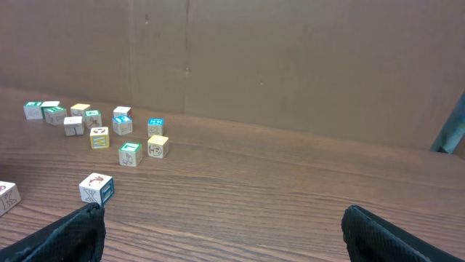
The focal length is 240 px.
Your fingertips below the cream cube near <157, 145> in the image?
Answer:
yes
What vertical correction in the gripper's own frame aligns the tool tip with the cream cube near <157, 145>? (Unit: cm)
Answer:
down by 13.4
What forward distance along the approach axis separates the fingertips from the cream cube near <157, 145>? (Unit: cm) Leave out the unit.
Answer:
31.0
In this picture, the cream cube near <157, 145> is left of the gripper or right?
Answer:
left
